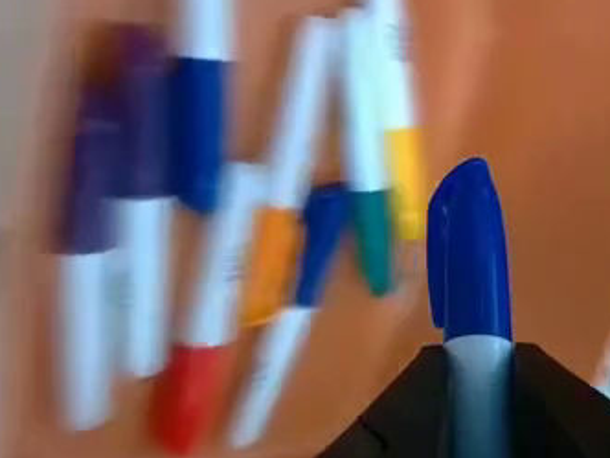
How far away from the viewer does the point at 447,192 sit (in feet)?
0.38

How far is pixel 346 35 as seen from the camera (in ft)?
0.54

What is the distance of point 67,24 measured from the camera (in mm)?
144

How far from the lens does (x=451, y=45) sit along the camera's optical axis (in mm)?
184

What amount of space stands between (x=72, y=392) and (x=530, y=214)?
0.14m

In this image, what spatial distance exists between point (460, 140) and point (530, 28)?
0.04m

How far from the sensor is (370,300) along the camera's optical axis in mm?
195

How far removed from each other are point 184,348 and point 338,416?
0.06 metres

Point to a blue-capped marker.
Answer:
[467, 298]

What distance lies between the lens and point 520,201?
6.98 inches

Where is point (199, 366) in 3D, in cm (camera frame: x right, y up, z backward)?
(-2.8, -3.8, -16.7)

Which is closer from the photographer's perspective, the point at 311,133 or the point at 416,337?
the point at 311,133

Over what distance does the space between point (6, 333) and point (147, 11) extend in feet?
0.28

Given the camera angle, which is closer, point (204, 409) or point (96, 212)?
point (96, 212)

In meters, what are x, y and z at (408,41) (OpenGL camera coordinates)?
(0.031, 0.055, -0.177)

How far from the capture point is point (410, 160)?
0.588 feet

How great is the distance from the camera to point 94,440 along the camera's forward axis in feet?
0.56

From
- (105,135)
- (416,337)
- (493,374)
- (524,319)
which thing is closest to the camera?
(493,374)
